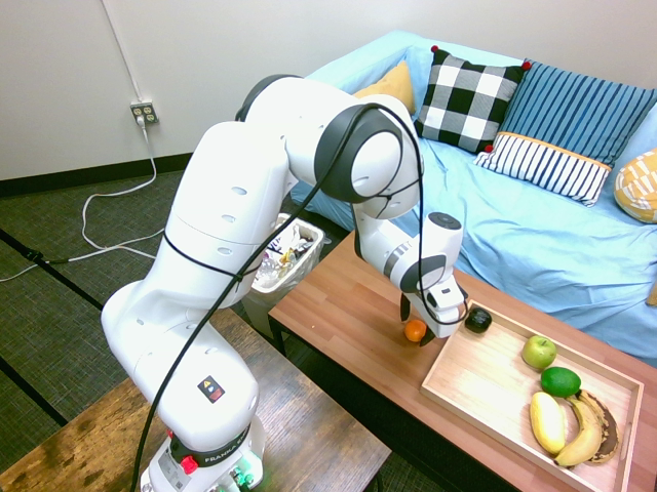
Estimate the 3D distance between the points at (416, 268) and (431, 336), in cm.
27.2
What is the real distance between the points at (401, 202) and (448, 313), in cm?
36.0
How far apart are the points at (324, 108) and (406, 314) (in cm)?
70.2
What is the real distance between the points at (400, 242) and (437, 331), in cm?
23.2
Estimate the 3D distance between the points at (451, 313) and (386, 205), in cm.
36.9
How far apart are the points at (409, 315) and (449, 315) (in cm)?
19.1
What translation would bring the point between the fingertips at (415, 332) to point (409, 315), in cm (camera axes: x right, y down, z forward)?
-1.2, -4.0, 1.7
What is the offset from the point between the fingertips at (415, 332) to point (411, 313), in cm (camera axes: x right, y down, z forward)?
-0.7, -4.6, 1.5
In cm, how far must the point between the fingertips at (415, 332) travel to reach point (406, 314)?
5.0
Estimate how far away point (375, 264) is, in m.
0.81
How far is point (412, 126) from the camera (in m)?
0.52
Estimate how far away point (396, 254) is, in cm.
76.8
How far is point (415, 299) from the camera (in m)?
0.94
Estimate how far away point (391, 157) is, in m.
0.42
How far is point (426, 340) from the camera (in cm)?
95.1
